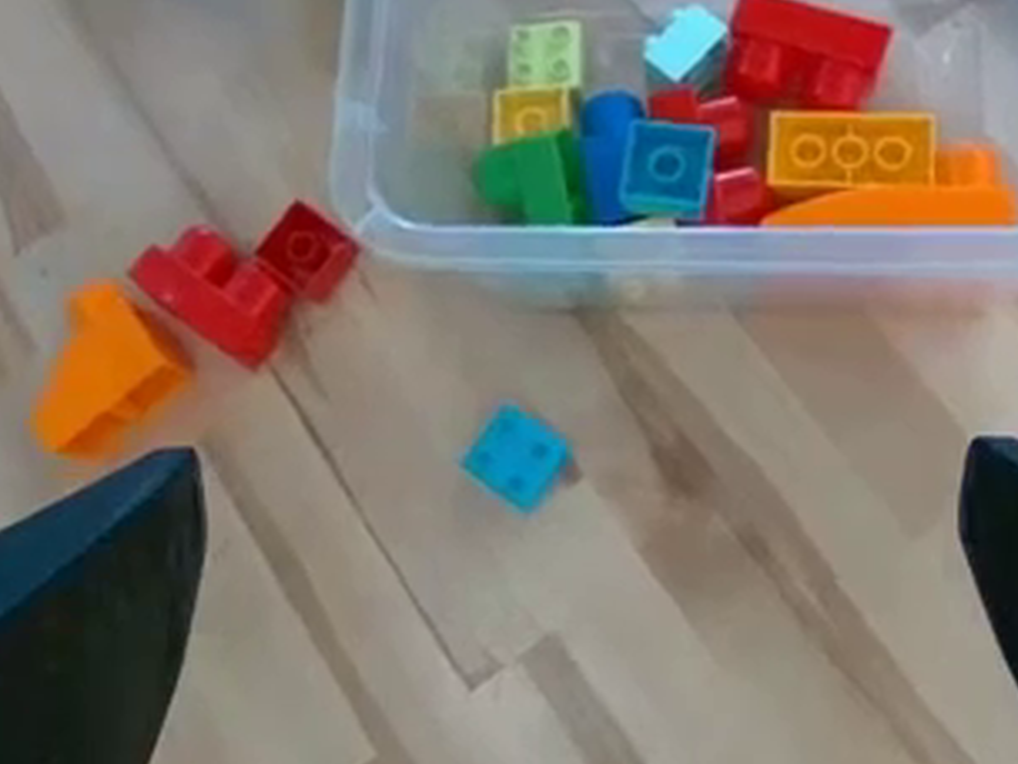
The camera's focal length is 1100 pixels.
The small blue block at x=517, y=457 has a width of 3.3 cm.
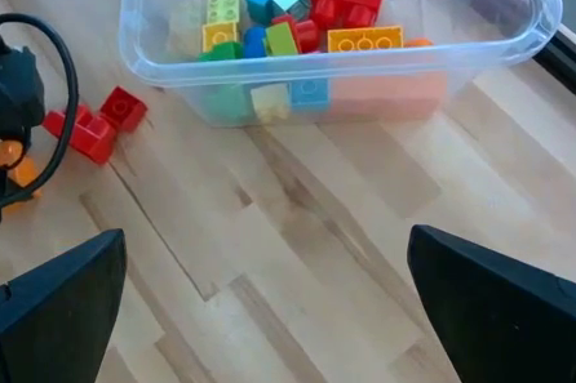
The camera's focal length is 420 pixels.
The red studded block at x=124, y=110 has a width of 3.9 cm.
